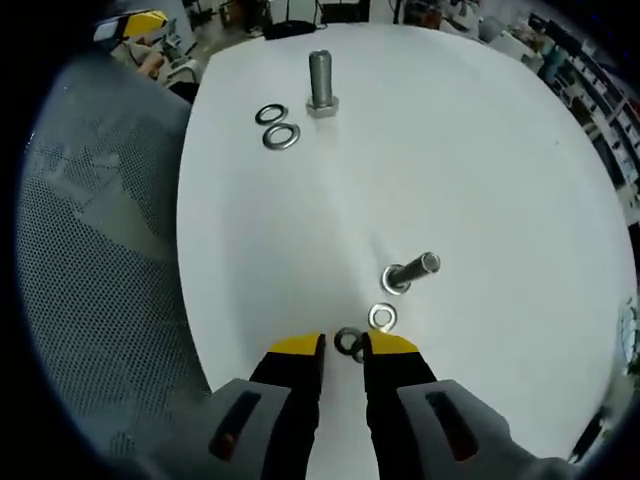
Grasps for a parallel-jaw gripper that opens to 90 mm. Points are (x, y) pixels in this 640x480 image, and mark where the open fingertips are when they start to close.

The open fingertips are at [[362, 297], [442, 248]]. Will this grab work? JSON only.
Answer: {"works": true}

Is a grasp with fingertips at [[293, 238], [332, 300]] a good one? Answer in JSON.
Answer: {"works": false, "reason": "misses"}

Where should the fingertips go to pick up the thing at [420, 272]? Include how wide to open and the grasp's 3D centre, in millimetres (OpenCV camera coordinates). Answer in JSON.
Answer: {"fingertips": [[395, 243], [419, 304]], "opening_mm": 36, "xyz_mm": [39, 18, 108]}

